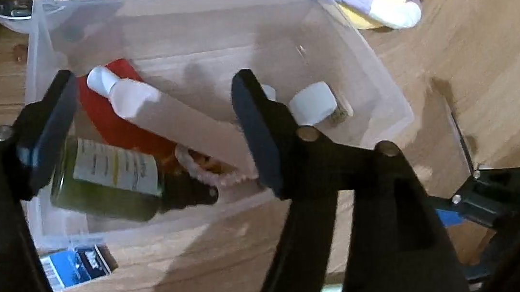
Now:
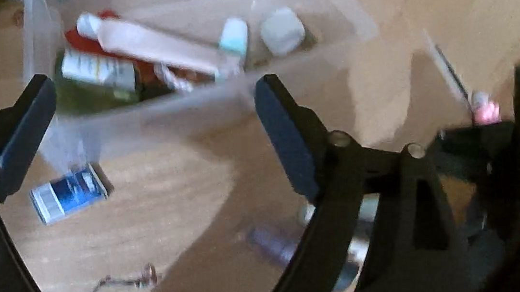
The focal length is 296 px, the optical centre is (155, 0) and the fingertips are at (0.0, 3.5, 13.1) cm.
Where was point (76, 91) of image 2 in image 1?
[82, 183]
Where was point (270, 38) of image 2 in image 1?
[298, 110]
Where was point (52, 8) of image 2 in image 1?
[59, 53]
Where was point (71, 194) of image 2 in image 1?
[72, 269]
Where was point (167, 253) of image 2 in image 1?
out of view
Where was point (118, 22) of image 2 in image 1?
[135, 83]
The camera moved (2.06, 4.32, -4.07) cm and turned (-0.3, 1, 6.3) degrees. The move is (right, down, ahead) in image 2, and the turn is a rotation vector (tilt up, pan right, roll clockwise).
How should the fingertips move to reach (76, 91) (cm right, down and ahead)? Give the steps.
Same point in image 1: (82, 183)
Lens distortion: too large to triangulate
Depth: about 15.6 cm
Right of the camera: about -4.4 cm
Down from the camera: about 5.1 cm
From the fingertips = (right, down, depth) - fingertips = (-4.4, 5.1, 15.6) - (0.0, 3.5, 13.1) = (-4.4, 1.6, 2.5) cm
Between the fingers? no
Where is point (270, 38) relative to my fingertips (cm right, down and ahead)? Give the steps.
Same point in image 1: (298, 110)
Lens distortion: too large to triangulate
Depth: about 24.9 cm
Right of the camera: about 10.2 cm
Down from the camera: about 3.4 cm
From the fingertips = (right, down, depth) - fingertips = (10.2, 3.4, 24.9) - (0.0, 3.5, 13.1) = (10.2, -0.1, 11.8) cm
Between the fingers? no
